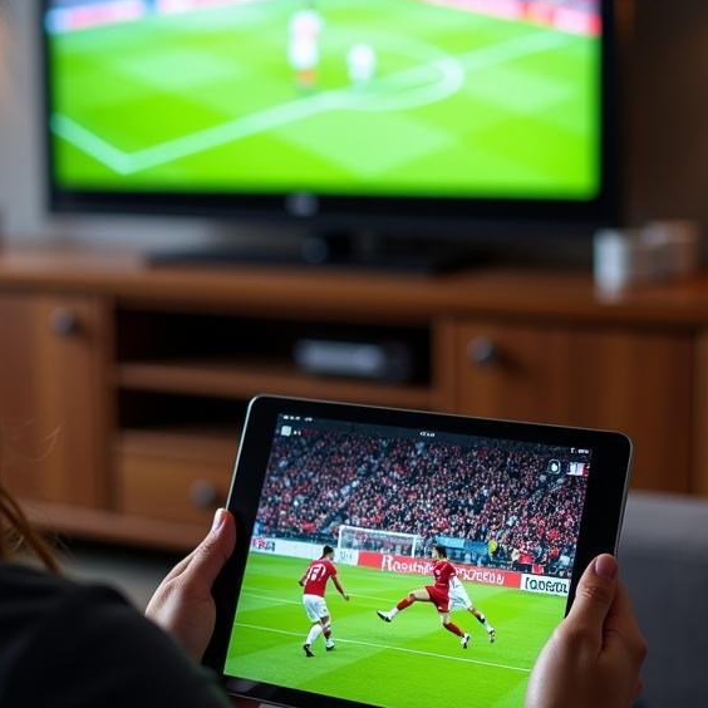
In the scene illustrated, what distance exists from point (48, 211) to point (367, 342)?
103 centimetres

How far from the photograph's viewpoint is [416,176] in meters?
3.40

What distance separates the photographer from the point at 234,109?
11.7ft

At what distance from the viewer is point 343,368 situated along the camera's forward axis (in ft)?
11.0

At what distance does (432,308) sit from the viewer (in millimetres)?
3124

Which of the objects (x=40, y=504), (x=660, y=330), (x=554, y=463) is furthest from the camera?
(x=40, y=504)

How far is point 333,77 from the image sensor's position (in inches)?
136

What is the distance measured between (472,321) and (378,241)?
0.57m

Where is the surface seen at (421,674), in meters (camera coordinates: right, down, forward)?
(0.04, 0.20, 0.99)

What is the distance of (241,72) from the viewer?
3.55 metres

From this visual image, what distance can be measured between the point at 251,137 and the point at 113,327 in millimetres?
548

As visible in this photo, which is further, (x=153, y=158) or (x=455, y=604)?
(x=153, y=158)

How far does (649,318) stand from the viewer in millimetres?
2912

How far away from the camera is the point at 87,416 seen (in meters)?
3.55

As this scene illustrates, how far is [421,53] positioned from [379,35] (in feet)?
0.35

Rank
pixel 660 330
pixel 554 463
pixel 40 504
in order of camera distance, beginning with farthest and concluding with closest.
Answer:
pixel 40 504
pixel 660 330
pixel 554 463

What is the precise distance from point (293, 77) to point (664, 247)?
94cm

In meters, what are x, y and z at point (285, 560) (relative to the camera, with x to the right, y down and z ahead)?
(-0.05, 0.14, 1.05)

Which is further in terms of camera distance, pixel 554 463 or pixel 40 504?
pixel 40 504

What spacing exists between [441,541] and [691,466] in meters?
1.99

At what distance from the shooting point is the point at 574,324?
300 centimetres

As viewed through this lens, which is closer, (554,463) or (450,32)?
(554,463)

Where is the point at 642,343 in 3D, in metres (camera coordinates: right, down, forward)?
(0.54, -0.02, 2.93)
